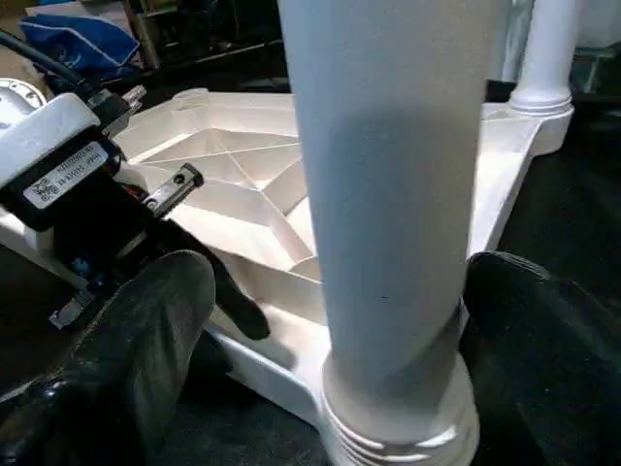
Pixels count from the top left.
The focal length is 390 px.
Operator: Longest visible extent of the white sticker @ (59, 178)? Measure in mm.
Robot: 42 mm
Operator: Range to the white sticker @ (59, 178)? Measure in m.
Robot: 0.180 m
